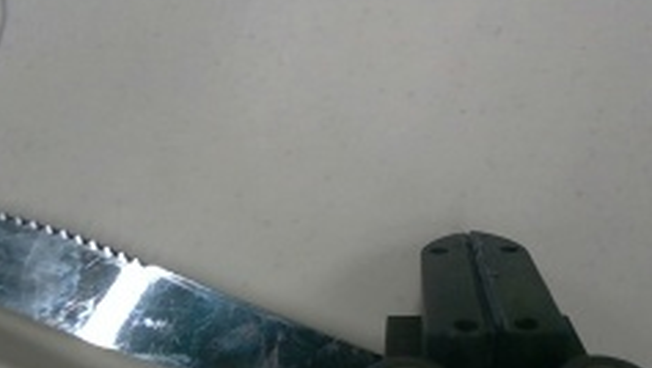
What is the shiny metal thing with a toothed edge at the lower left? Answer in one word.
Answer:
Blade
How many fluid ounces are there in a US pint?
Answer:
16 fluid ounces
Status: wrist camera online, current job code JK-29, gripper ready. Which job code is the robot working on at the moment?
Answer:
JK-29
Q: distance between the spot at column 141, row 188 and the spot at column 386, row 259? [cm]
Answer:
4.5cm
Can you measure the spot at column 408, row 251 to the knife at pixel column 97, row 295? [cm]
Answer:
5.5cm
Estimate how far from the lens the knife at pixel column 97, row 295 is. [cm]
Answer:
10.8cm
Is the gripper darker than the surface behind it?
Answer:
Yes, the gripper is much darker than the pale surface.
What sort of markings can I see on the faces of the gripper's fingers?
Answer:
The gripper's fingers have small round holes in them.
